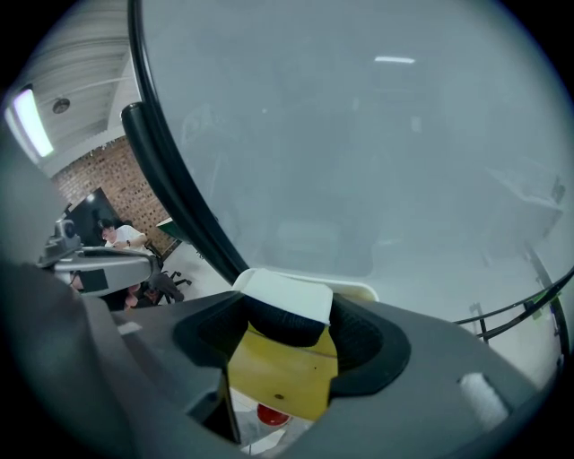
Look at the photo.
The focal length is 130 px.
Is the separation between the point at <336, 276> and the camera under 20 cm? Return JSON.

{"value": true}

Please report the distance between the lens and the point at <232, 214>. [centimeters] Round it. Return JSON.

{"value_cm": 9}

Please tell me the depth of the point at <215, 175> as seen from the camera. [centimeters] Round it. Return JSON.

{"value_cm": 7}

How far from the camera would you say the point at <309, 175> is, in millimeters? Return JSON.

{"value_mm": 56}

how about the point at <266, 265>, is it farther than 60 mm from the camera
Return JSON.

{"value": true}

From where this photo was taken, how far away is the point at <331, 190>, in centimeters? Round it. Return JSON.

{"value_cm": 6}

